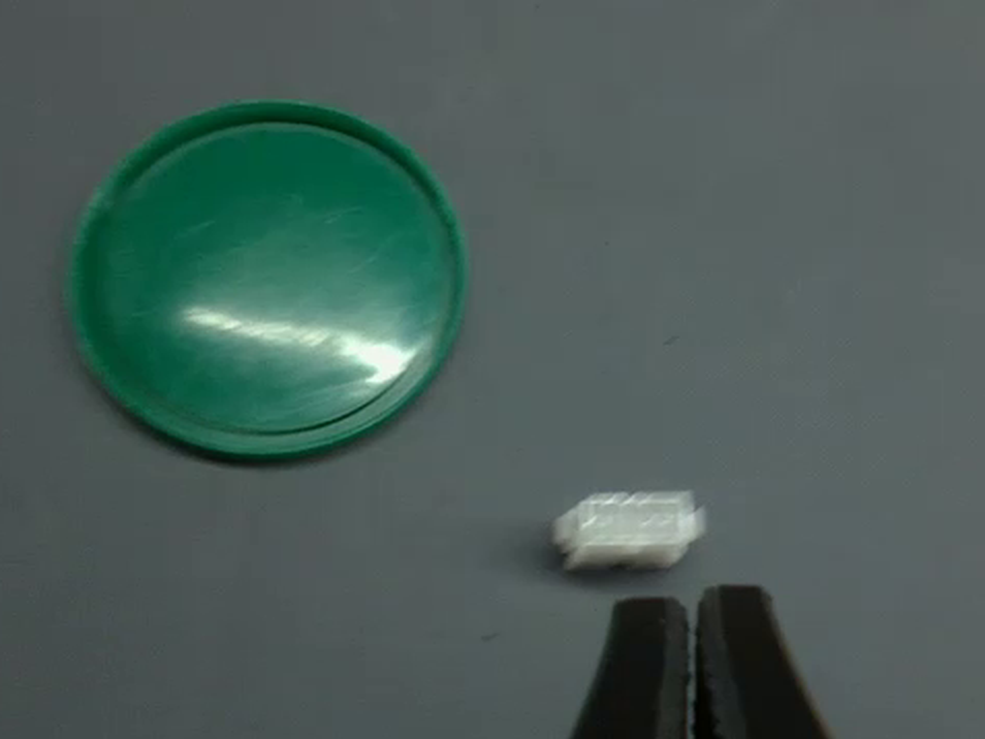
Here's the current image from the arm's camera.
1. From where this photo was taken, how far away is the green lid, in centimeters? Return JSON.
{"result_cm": 28.8}
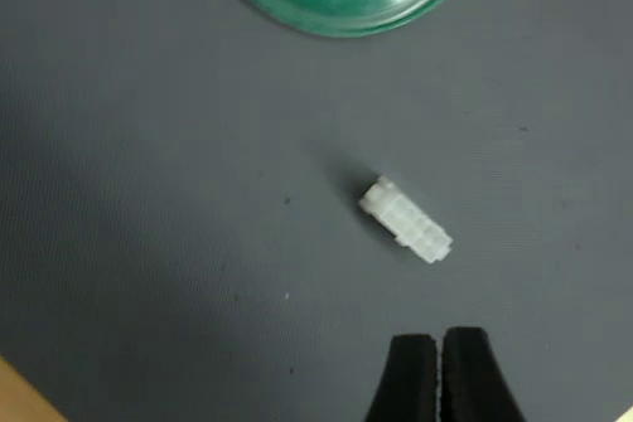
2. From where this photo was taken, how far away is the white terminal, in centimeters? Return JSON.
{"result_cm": 24.4}
